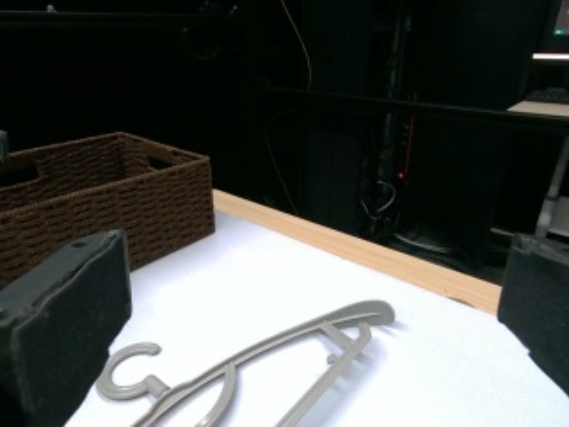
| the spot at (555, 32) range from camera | 1.39 m |
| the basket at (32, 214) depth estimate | 0.39 m |
